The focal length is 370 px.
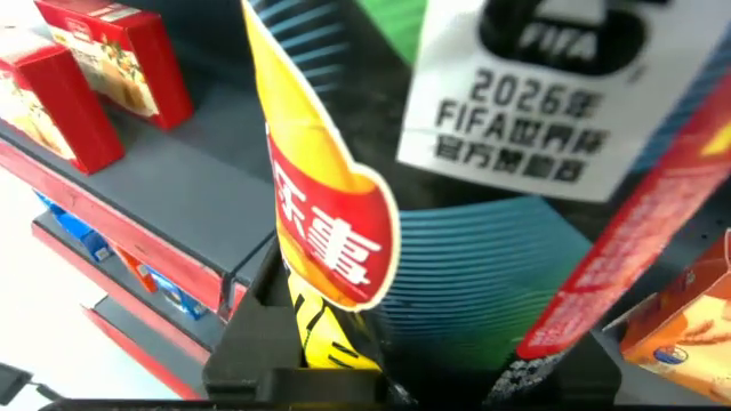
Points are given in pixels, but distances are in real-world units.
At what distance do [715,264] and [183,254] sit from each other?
17.84 inches

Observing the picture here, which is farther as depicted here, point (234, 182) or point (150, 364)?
point (150, 364)

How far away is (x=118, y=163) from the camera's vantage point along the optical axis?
515 mm

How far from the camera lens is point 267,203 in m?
0.463

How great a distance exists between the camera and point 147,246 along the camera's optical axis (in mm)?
433

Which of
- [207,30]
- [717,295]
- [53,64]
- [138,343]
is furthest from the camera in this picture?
[138,343]

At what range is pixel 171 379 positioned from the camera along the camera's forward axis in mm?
1194

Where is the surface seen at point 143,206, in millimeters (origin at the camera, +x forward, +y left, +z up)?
(457, 270, -6)

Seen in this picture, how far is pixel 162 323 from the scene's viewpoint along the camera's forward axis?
2.728 feet

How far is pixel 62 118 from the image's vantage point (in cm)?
43.8

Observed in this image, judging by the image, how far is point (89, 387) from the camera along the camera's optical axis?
1.199 m

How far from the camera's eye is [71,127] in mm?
449

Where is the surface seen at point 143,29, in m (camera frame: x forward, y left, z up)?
(0.456, 0.270, 0.212)

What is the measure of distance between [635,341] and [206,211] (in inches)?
17.61

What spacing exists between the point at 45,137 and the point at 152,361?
0.988m

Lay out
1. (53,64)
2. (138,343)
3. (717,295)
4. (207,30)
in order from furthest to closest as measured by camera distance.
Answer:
(138,343), (207,30), (53,64), (717,295)

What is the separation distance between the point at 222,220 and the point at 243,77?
313 mm

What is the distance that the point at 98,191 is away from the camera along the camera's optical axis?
47.2cm

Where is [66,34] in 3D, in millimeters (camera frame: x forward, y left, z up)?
(496, 396, 223)

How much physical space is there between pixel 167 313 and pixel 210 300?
53.4 cm

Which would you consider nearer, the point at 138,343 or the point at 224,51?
the point at 224,51

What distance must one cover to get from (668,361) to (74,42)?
732mm

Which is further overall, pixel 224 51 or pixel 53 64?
pixel 224 51
